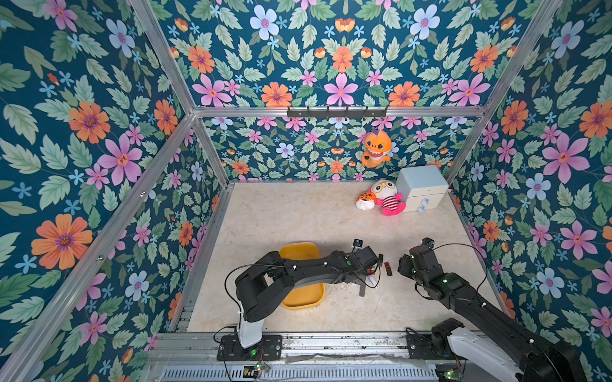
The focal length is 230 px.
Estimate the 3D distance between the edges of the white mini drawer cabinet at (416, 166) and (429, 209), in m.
0.211
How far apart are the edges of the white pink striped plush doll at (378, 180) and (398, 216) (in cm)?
19.3
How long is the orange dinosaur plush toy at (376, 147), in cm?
17.3
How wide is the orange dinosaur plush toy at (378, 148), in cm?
10.6
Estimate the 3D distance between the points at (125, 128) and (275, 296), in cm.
64.9
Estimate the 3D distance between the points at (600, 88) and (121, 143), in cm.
126.2
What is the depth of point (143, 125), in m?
0.730
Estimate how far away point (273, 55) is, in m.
0.801
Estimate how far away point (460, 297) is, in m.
0.558
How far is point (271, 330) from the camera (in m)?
0.794
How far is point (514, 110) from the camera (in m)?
0.840
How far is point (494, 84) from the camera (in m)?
0.887
